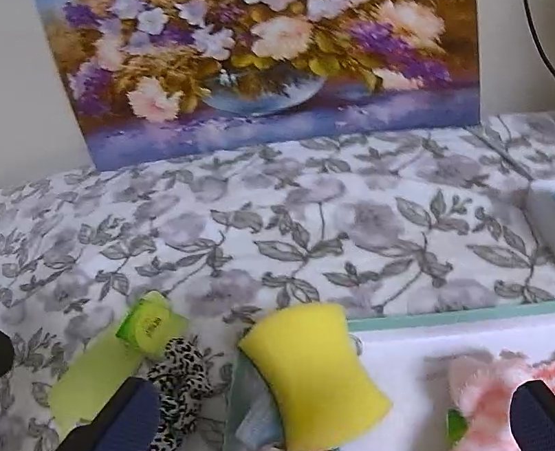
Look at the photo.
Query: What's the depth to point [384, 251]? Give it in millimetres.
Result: 394 millimetres
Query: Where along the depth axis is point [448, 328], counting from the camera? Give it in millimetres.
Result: 305 millimetres
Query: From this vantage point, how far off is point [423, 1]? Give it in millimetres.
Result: 429 millimetres
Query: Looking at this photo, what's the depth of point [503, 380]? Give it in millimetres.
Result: 212 millimetres
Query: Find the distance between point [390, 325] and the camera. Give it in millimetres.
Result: 311 millimetres
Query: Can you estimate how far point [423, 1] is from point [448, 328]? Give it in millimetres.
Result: 372 millimetres
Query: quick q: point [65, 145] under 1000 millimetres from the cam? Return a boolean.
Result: true
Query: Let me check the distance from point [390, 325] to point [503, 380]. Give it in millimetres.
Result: 110 millimetres
